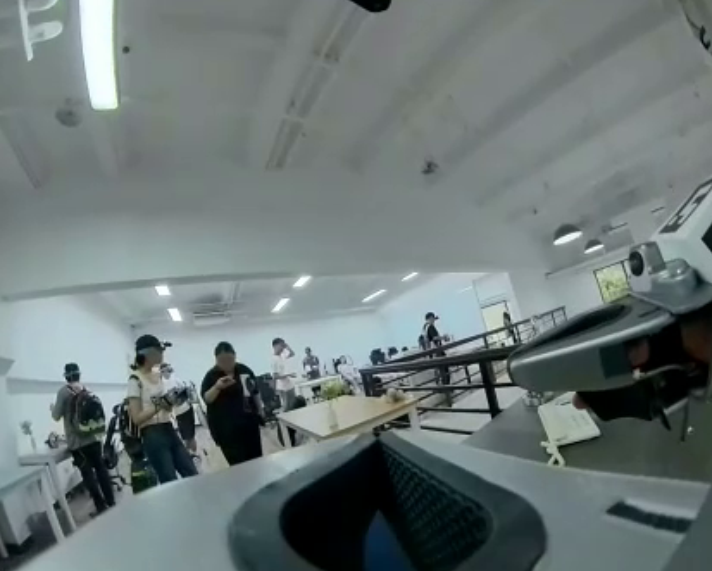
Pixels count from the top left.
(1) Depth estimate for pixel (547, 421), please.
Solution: The distance between the camera and pixel (547, 421) comes out to 0.70 m.
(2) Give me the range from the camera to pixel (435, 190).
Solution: The z-distance from the camera to pixel (435, 190) is 4.29 m.
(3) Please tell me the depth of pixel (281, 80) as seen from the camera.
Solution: Pixel (281, 80) lies at roughly 1.94 m from the camera.
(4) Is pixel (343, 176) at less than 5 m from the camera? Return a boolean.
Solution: true
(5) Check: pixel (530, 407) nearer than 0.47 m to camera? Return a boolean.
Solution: false
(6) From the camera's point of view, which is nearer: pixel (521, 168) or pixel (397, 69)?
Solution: Looking at pixel (521, 168) and pixel (397, 69), the camera sits closer to pixel (397, 69).
